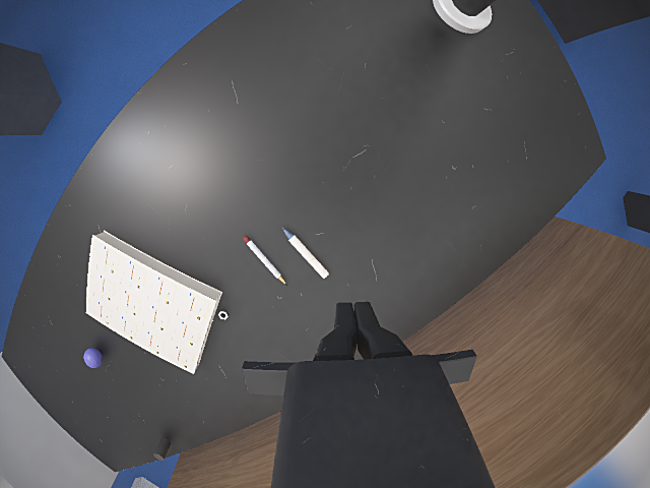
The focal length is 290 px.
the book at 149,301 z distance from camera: 35.4 centimeters
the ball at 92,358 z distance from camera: 38.1 centimeters
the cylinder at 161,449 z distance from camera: 44.8 centimeters
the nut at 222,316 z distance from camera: 39.1 centimeters
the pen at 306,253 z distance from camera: 36.3 centimeters
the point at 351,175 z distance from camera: 34.9 centimeters
